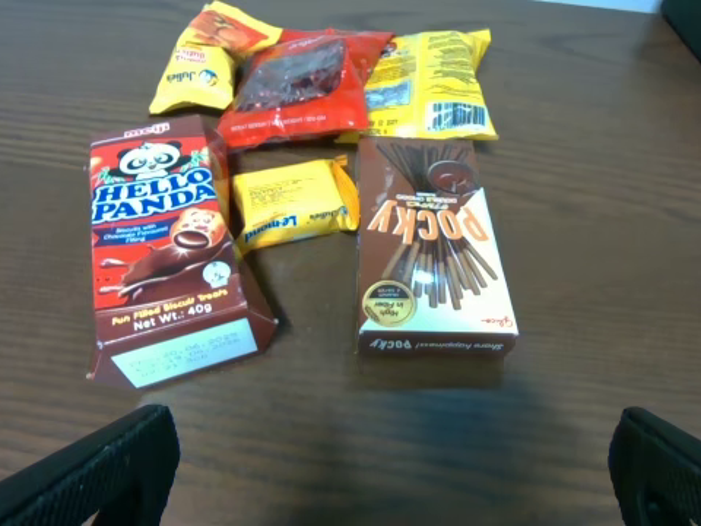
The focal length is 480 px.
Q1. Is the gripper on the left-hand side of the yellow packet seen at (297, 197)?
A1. no

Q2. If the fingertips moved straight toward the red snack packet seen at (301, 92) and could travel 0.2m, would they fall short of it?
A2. yes

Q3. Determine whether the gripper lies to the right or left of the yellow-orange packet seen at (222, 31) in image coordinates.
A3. right

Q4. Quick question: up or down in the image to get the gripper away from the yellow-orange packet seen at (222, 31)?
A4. down

